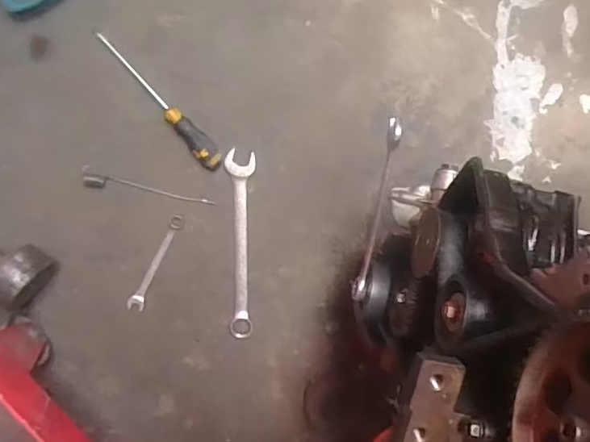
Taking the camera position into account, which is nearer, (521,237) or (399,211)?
(521,237)

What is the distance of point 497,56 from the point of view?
77.7 cm

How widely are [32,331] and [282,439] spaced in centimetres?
42.2

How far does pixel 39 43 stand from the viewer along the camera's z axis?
2.525 feet

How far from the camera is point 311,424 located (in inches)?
32.78

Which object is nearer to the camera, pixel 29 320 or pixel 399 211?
pixel 399 211

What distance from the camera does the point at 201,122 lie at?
782 millimetres

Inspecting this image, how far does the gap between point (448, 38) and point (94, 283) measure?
0.640 m

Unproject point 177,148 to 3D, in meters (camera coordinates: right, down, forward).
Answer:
(-0.170, -0.106, 0.784)

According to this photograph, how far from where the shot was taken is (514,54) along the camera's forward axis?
30.81 inches

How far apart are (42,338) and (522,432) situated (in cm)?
71.8

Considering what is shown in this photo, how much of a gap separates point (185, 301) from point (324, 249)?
22.9cm

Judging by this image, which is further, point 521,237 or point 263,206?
point 263,206

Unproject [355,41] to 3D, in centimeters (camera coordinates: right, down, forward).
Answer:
(8.7, -26.0, 78.1)

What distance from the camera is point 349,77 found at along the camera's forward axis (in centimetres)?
79.0

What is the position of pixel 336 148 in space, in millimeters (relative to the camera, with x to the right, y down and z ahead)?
(61, -108, 802)

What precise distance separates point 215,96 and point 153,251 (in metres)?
0.250

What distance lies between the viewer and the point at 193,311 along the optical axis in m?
0.838

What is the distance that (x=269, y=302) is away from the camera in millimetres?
834

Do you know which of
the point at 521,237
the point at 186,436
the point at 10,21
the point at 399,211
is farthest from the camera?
the point at 186,436

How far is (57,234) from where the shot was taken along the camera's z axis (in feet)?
2.607

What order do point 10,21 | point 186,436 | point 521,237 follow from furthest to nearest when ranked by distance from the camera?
point 186,436
point 10,21
point 521,237

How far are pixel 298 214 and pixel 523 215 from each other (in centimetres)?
40.5
